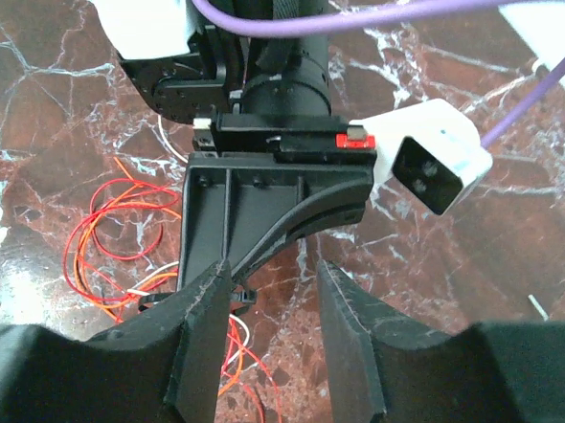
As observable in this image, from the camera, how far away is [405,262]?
1.106 feet

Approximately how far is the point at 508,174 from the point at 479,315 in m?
0.16

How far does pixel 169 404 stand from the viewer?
0.208 ft

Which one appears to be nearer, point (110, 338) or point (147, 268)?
point (110, 338)

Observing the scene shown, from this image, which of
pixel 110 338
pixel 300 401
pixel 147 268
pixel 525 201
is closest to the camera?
pixel 110 338

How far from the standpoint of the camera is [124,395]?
52mm

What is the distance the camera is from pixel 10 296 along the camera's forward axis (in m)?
0.28

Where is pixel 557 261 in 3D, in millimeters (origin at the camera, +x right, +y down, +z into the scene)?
(264, 48, 359)

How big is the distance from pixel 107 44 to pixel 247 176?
307 mm

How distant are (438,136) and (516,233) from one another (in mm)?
234

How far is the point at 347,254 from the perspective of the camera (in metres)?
0.33

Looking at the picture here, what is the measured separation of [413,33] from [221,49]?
13.50 inches

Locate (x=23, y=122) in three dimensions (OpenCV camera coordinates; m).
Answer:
(-0.243, -0.083, 0.347)

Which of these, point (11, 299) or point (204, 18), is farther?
point (11, 299)

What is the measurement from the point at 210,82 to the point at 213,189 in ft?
0.25

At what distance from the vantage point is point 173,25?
20.7cm

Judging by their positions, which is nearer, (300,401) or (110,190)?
(300,401)

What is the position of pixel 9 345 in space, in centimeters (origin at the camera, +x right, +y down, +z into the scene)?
(-2.4, 1.2, 3.2)

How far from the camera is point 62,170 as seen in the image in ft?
1.08

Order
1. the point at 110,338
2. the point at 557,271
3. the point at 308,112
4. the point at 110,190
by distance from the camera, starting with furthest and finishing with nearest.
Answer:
the point at 557,271
the point at 110,190
the point at 308,112
the point at 110,338

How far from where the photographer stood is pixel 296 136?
19.6 centimetres

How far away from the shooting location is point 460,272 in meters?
0.34

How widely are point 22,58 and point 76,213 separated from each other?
19.3 cm
